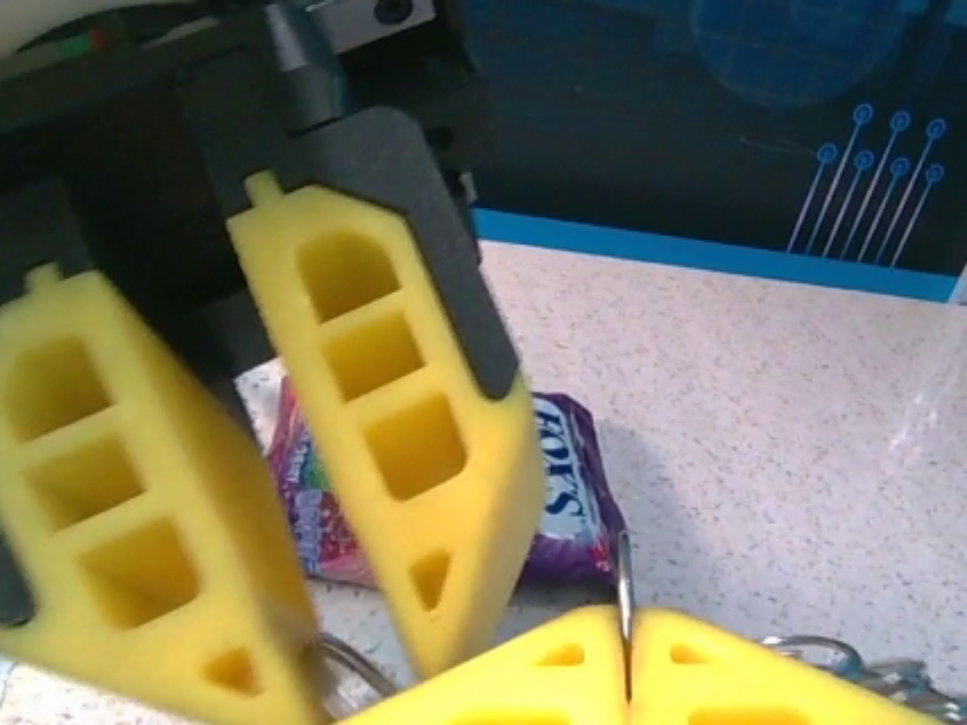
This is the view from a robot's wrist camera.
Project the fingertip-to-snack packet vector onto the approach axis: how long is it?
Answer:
240 mm
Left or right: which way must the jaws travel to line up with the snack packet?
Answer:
left
